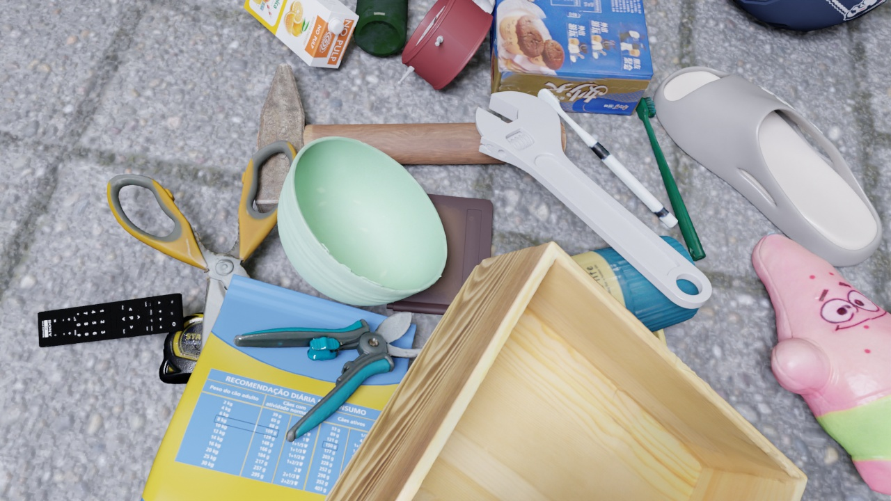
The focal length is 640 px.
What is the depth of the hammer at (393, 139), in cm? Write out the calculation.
Edges: (255, 201), (489, 156)
True size parallel to the image plane: about 23.5 cm
Apparent size = sqrt((489 - 255)^2 + (201 - 156)^2) = 238 px
Distance from the camera = focal length * true size / apparent size = 640 * 23.5 / 238 = 63.2 cm
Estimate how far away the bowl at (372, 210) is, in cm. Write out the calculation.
Edges: (276, 223), (442, 223)
True size parallel to the image plane: about 13.8 cm
Apparent size = 442 - 276 = 166 px
Distance from the camera = focal length * true size / apparent size = 640 * 13.8 / 166 = 53.2 cm
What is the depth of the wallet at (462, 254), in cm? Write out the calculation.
Edges: (470, 197), (426, 313)
True size parallel to the image plane: about 11.5 cm
Apparent size = sqrt((470 - 426)^2 + (313 - 197)^2) = 124 px
Distance from the camera = focal length * true size / apparent size = 640 * 11.5 / 124 = 59.4 cm
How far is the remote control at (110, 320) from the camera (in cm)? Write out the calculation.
Edges: (38, 329), (182, 311)
True size parallel to the image plane: about 11.8 cm
Apparent size = sqrt((182 - 38)^2 + (329 - 311)^2) = 145 px
Distance from the camera = focal length * true size / apparent size = 640 * 11.8 / 145 = 52.1 cm
